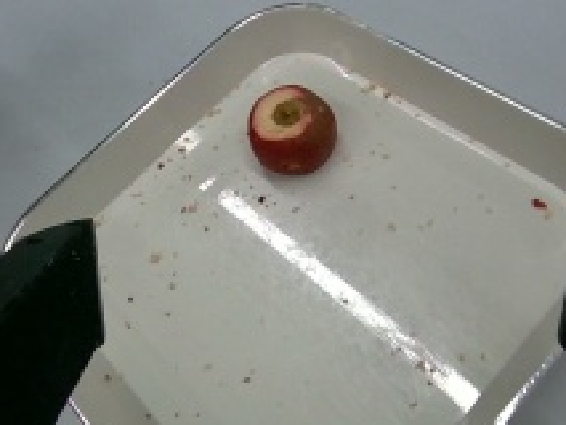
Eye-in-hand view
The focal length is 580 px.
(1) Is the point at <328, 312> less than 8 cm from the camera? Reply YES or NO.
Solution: NO
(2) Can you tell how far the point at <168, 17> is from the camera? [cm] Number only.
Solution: 25.5
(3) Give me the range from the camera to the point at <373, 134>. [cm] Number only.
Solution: 19.6
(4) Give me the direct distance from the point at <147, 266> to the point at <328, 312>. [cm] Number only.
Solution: 6.3
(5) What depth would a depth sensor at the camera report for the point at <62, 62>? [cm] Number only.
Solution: 25.7
